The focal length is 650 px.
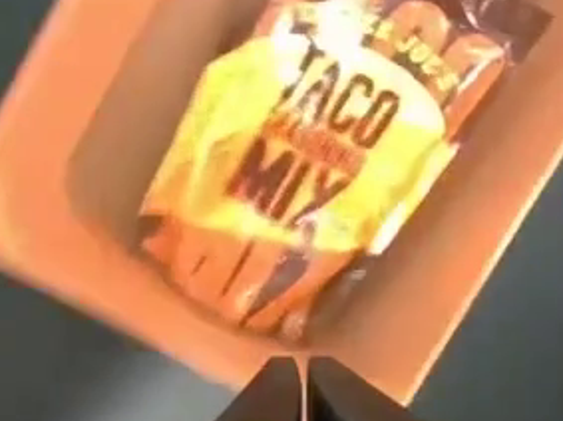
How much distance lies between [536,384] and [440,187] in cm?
10.3

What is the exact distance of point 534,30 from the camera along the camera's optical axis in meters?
0.19

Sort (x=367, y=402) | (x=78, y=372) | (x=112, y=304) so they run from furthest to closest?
(x=78, y=372) > (x=112, y=304) > (x=367, y=402)

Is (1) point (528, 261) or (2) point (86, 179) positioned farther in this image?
(1) point (528, 261)

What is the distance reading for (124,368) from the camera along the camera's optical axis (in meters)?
0.23

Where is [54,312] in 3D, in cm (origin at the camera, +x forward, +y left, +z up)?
(22.6, 8.2, -3.7)

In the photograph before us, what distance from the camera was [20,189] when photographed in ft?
0.60

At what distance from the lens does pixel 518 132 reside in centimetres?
18.0

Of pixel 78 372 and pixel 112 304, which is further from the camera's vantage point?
pixel 78 372

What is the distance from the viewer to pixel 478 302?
0.795ft

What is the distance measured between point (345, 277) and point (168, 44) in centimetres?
9.3

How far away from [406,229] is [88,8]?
0.11m

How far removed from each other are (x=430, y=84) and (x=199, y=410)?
139 mm

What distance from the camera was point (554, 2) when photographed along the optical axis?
0.20 m

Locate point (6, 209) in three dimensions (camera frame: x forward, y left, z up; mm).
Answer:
(168, 73, 0)

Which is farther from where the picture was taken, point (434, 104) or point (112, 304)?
point (434, 104)

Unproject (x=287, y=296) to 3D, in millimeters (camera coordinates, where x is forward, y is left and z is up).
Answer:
(210, -2, -29)

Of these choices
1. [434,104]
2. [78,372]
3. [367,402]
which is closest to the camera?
[367,402]

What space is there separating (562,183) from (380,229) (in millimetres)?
83

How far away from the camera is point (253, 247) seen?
0.661 ft

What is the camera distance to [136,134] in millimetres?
210

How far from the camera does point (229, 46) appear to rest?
20.7 cm

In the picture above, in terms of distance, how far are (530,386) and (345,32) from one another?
0.15 metres
